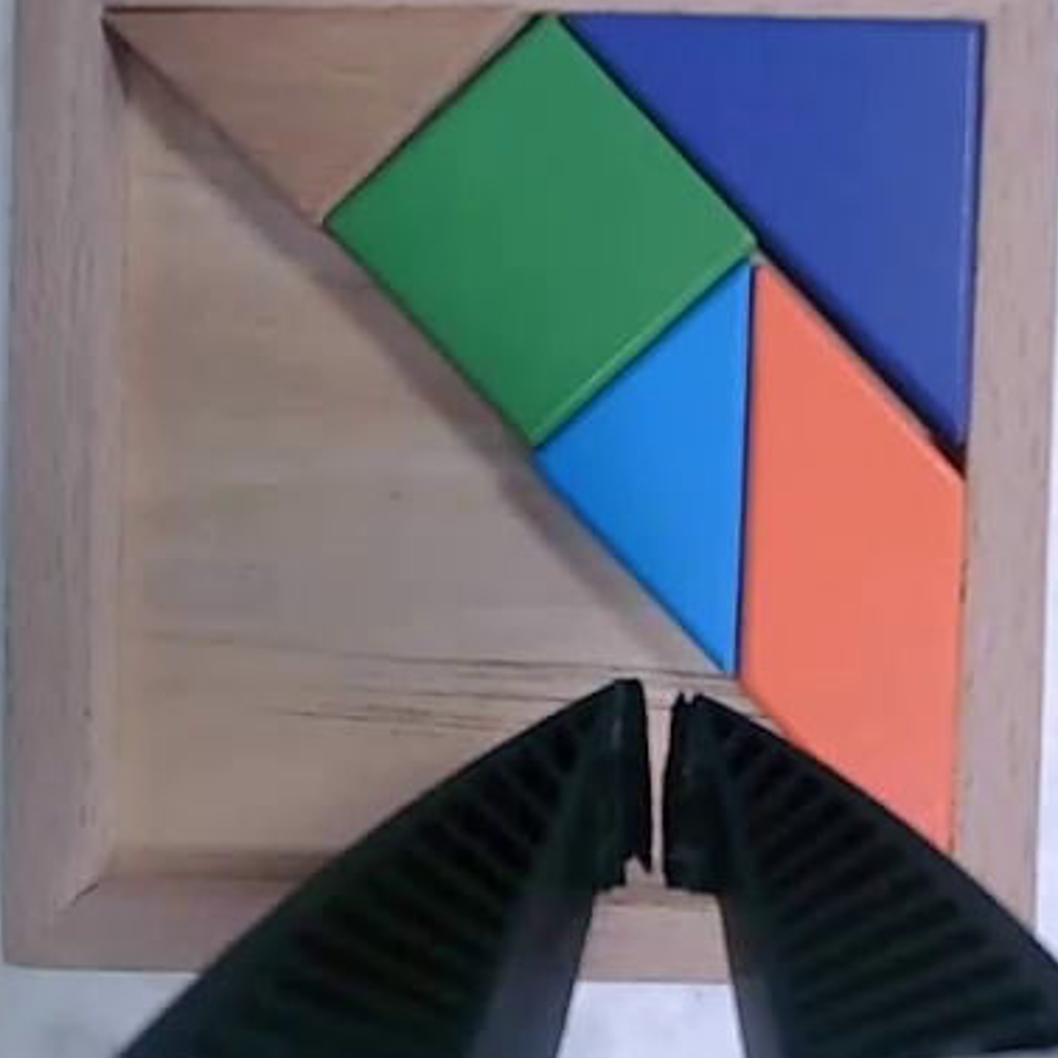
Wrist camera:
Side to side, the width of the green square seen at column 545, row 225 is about 3.4 cm.
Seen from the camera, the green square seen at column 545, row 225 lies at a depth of 14.1 cm.
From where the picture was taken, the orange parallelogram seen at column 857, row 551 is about 14.2 cm away.
